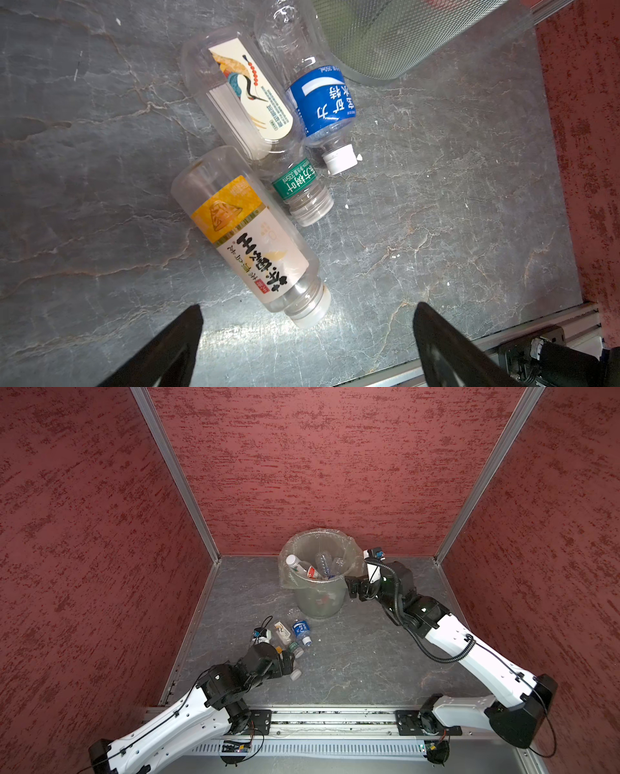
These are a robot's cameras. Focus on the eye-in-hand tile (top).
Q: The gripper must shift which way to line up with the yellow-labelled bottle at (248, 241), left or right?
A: left
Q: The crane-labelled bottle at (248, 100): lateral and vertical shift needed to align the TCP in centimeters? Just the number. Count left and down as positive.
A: (4.3, -7.2)
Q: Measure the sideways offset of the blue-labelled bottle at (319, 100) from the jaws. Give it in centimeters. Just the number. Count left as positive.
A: -1.3
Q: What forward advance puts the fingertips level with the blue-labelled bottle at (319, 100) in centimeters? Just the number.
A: 14.6
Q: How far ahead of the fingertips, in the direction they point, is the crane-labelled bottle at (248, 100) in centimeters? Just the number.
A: 11.6
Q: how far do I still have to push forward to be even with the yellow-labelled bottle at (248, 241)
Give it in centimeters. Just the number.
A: 6.3
